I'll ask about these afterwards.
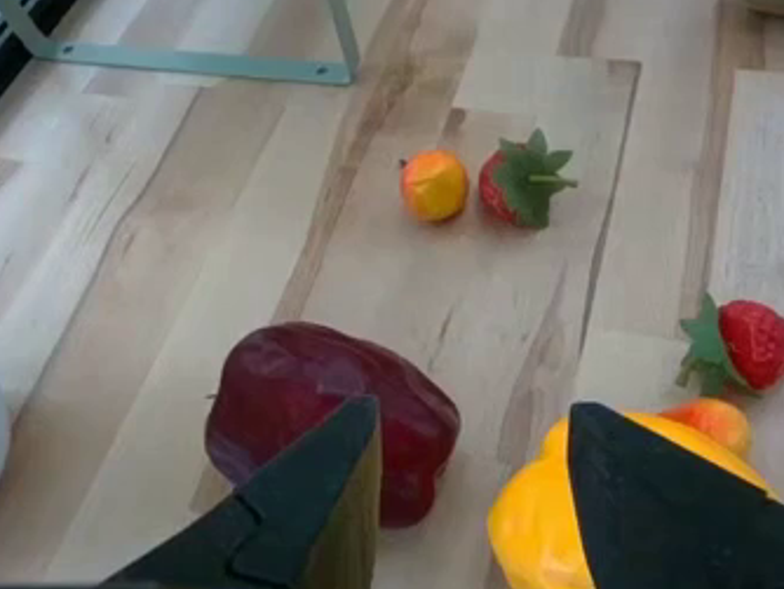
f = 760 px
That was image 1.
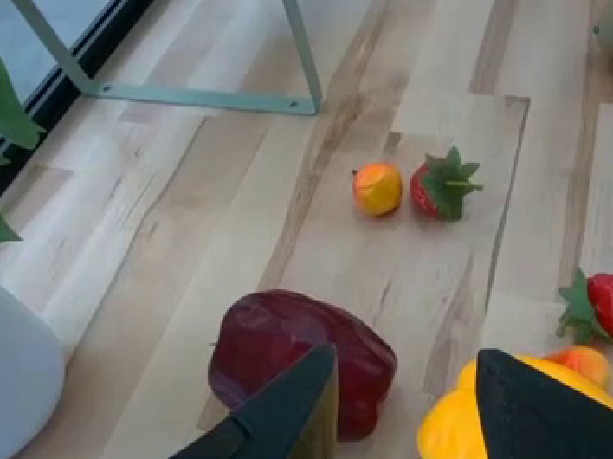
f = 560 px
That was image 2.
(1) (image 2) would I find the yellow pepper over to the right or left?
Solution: right
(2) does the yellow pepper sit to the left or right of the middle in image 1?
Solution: right
